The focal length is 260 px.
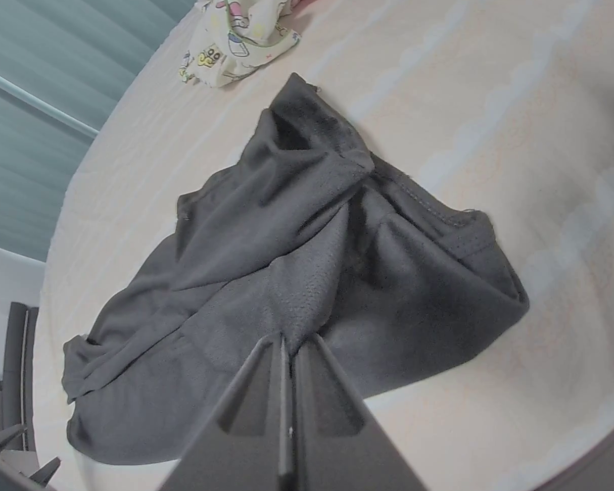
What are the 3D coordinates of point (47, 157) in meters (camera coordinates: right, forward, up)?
(-1.701, 1.161, 0.505)

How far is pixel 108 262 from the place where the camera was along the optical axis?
0.371 meters

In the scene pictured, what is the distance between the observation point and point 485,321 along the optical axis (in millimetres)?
99

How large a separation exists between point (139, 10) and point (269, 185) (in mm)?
1561

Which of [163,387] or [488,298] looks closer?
[488,298]

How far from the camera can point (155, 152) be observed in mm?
373

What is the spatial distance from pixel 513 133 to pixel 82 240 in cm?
80.3

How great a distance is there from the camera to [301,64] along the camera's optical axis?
0.225m

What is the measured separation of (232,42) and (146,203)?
251mm

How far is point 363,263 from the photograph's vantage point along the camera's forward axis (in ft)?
0.449

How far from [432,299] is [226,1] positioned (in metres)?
0.329

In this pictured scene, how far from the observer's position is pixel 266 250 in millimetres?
155

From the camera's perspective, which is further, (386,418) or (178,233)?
(178,233)

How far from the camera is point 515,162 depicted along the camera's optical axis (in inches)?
4.46

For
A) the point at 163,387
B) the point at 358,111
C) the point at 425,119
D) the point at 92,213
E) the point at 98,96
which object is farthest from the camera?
the point at 98,96

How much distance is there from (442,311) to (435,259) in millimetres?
23

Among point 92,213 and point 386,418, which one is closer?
point 386,418

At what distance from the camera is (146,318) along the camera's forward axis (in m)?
0.238

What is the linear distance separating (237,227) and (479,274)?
0.142 meters

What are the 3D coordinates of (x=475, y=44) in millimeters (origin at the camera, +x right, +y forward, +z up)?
(122, 132, 132)

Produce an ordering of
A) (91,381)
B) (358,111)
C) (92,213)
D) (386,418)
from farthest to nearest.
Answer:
(92,213)
(91,381)
(358,111)
(386,418)

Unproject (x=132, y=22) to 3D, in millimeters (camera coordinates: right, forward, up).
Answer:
(-900, 866, 1127)

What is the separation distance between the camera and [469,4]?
13.6cm
